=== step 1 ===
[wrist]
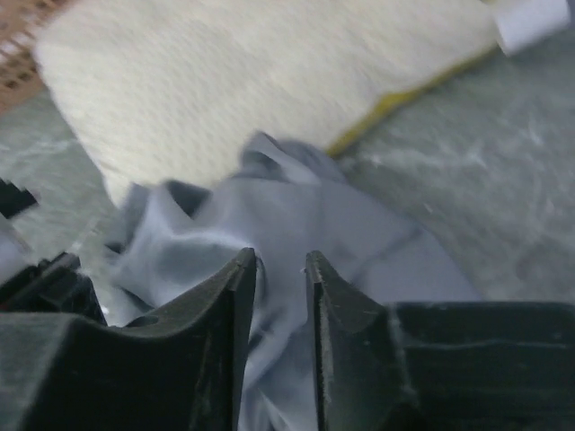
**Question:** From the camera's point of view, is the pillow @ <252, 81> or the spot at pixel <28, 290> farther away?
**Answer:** Seen from the camera, of the spot at pixel <28, 290> and the pillow @ <252, 81> the further one is the pillow @ <252, 81>.

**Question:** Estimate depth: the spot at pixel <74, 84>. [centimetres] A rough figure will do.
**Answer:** From where the picture was taken, the spot at pixel <74, 84> is about 39cm away.

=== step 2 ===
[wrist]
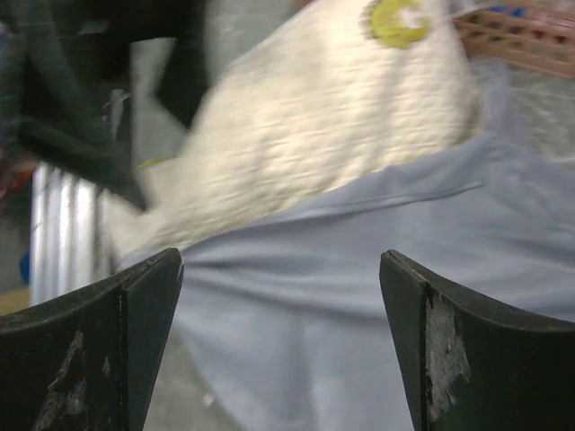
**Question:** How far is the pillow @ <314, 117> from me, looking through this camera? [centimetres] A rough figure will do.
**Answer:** Relative to the camera, the pillow @ <314, 117> sits at a depth of 26cm.

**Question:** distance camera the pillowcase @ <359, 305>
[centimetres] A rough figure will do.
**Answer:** Looking through the camera, the pillowcase @ <359, 305> is about 26cm away.

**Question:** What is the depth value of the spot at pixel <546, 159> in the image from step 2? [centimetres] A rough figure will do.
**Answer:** From where the picture was taken, the spot at pixel <546, 159> in the image from step 2 is about 37cm away.

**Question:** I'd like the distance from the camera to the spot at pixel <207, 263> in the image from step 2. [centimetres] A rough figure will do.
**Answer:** Seen from the camera, the spot at pixel <207, 263> in the image from step 2 lies at a depth of 24cm.

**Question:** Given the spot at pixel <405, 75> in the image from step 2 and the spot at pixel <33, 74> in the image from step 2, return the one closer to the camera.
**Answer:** In the depth comparison of the spot at pixel <405, 75> in the image from step 2 and the spot at pixel <33, 74> in the image from step 2, the closer one is the spot at pixel <33, 74> in the image from step 2.

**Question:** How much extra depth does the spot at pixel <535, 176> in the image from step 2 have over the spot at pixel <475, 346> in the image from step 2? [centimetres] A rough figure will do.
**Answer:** From the camera, the spot at pixel <535, 176> in the image from step 2 is more distant than the spot at pixel <475, 346> in the image from step 2 by 20cm.

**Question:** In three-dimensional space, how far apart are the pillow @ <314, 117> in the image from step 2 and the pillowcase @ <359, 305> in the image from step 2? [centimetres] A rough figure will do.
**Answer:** A string stretched from the pillow @ <314, 117> in the image from step 2 to the pillowcase @ <359, 305> in the image from step 2 would measure 14cm.

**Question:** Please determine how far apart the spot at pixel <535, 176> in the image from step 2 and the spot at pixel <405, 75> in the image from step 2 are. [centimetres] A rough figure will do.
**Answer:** Between the spot at pixel <535, 176> in the image from step 2 and the spot at pixel <405, 75> in the image from step 2, the distance is 13cm.

